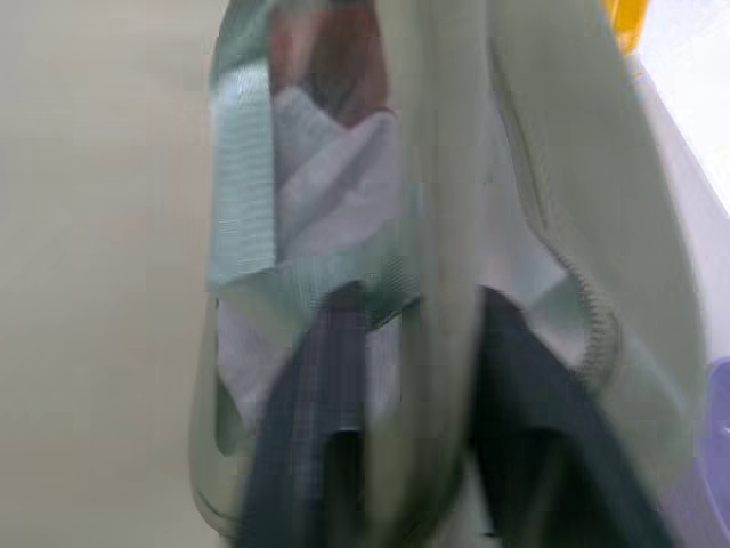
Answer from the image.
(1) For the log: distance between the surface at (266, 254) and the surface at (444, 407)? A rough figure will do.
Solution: The distance from the surface at (266, 254) to the surface at (444, 407) is 7 centimeters.
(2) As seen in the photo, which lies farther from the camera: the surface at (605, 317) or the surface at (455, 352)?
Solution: In this photo, of the surface at (605, 317) and the surface at (455, 352), the more distant one is the surface at (605, 317).
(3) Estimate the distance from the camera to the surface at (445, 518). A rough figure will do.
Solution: From where the picture was taken, the surface at (445, 518) is about 7 centimeters away.
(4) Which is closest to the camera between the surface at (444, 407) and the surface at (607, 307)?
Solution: Of the surface at (444, 407) and the surface at (607, 307), the one in front from the camera's view is the surface at (444, 407).
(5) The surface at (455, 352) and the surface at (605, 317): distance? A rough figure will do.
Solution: Taking depth into account, the surface at (455, 352) and the surface at (605, 317) are 4 centimeters apart.
